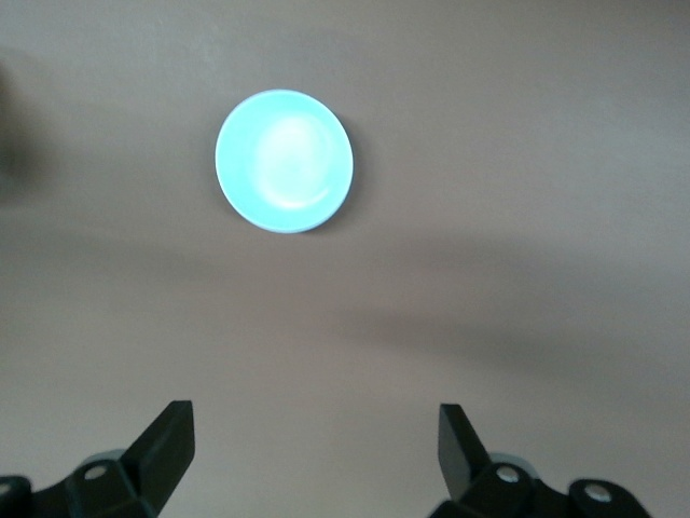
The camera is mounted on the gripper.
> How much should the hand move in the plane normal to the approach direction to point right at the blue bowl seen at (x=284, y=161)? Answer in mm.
left by 48 millimetres, up by 126 millimetres
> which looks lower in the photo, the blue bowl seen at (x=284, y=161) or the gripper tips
the gripper tips
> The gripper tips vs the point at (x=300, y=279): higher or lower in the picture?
lower
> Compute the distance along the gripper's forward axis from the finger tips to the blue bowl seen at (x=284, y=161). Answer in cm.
25.1 centimetres
